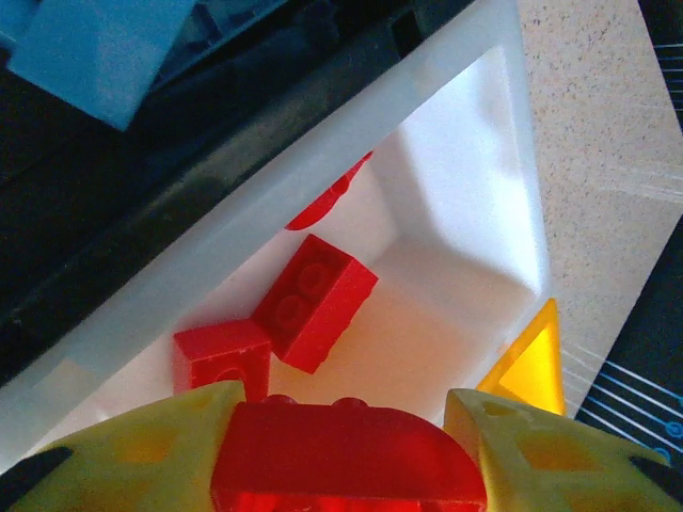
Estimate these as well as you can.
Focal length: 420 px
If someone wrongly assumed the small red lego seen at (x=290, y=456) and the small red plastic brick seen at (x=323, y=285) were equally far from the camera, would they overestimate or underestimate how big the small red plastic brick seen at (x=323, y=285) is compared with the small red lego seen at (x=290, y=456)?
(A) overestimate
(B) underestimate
B
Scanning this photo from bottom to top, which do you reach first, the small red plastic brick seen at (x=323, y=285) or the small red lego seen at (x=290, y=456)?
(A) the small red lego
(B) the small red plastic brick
A
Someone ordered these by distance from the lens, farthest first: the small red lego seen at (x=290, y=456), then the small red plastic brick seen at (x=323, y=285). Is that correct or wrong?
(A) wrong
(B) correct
A
